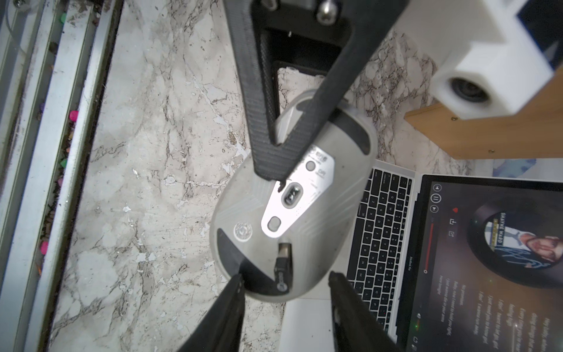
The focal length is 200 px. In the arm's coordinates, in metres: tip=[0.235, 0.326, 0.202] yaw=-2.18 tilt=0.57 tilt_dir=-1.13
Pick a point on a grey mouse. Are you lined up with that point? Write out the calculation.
Grey mouse: pixel (244, 208)
Going straight down, the gripper lands at: (293, 289)
Error right in the image ≈ -0.023 m
Error up in the image ≈ 0.036 m
Image right, in the arm's axes = (cos(yaw), sin(yaw)) = (cos(-2.18), sin(-2.18)) = (-0.572, -0.820)
Image up, in the arm's axes = (-sin(yaw), cos(yaw)) = (0.820, -0.572)
Move = error right * image right + error up * image up = -0.023 * (-0.572, -0.820) + 0.036 * (0.820, -0.572) = (0.043, -0.002) m
Target = tip + move = (0.235, 0.326) + (0.043, -0.002) = (0.278, 0.324) m
Length of the move = sqrt(0.043^2 + (-0.002)^2) = 0.043 m
Lined up (within 0.02 m)? 0.043 >= 0.02, so no
